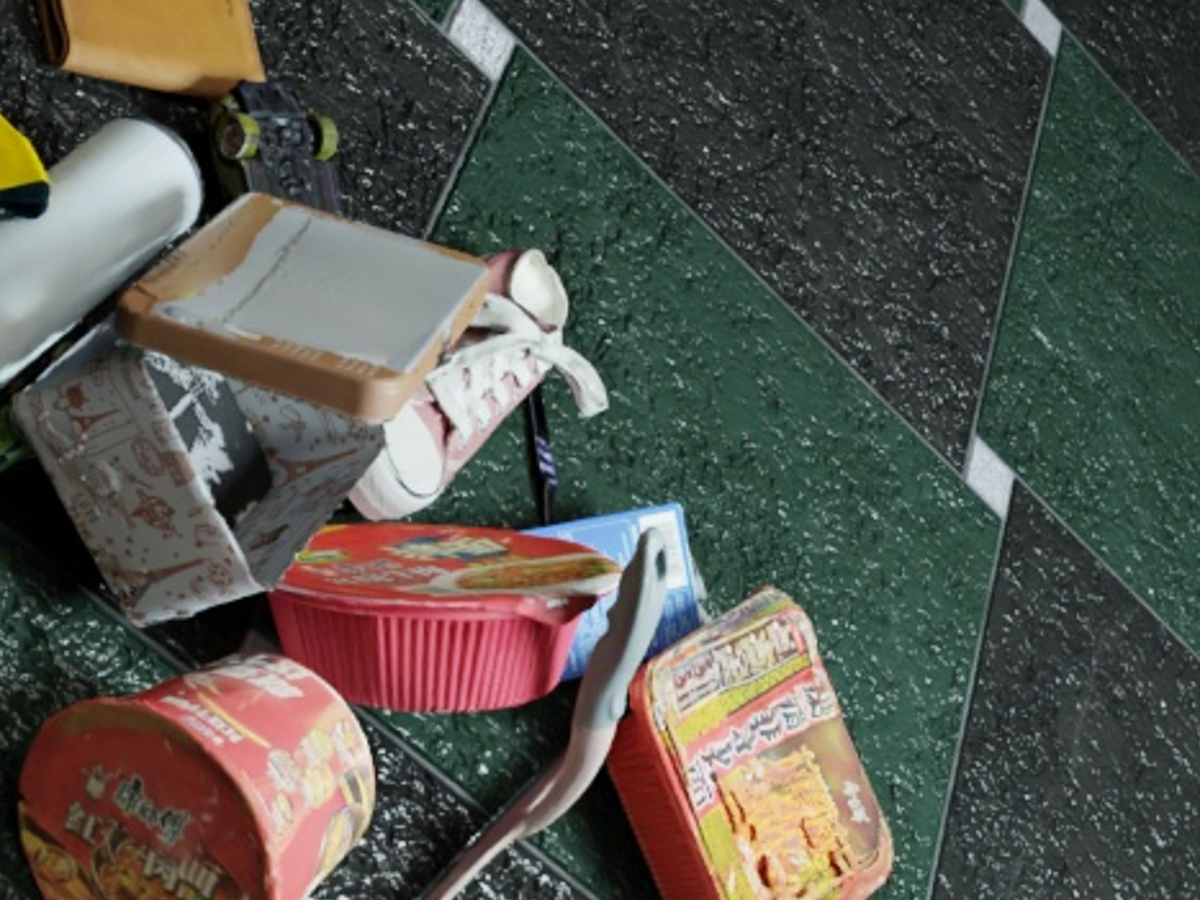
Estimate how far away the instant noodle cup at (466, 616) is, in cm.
116.2
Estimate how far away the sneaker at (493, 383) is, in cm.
128.1
